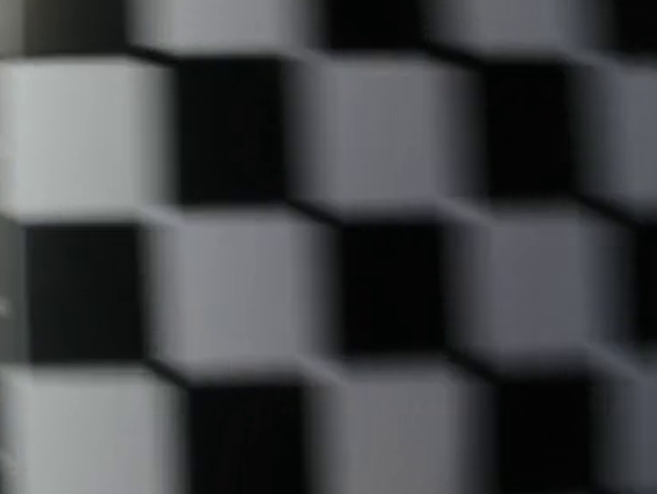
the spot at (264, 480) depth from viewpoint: 18.2 centimeters.
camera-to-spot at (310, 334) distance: 18.4 centimeters.
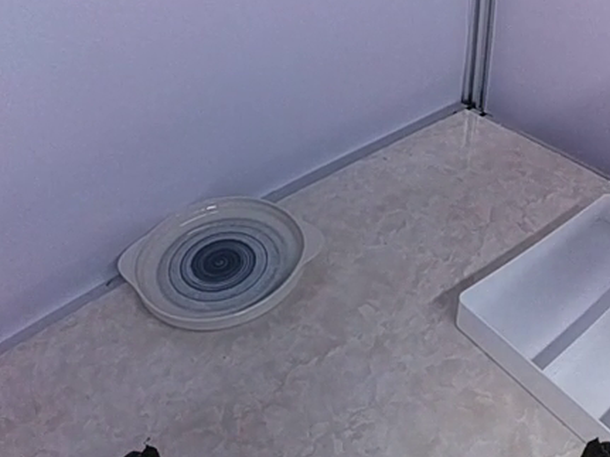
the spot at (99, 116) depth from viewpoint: 46.8 centimeters.
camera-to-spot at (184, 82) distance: 50.8 centimeters.
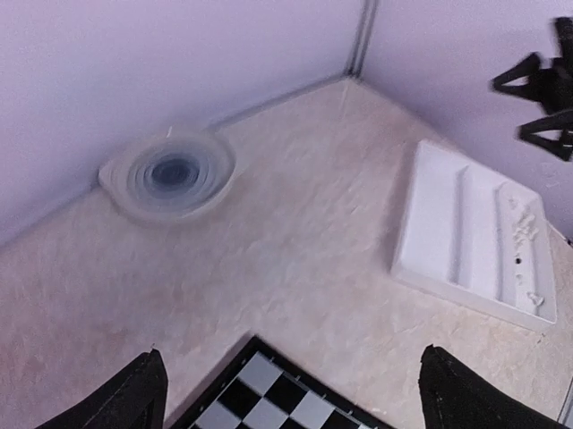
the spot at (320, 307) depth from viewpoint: 34.5 centimeters.
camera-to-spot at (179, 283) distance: 34.4 centimeters.
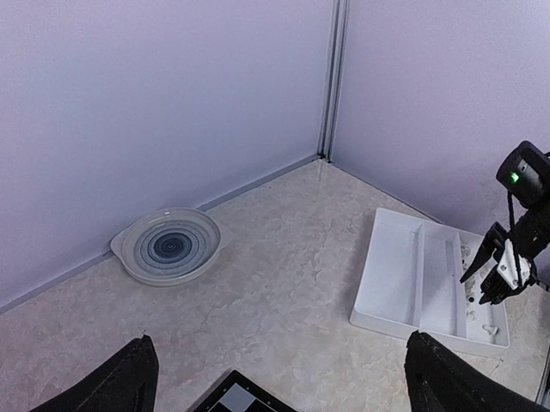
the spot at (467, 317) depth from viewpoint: 41.0 centimeters.
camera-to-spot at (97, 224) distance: 49.1 centimeters.
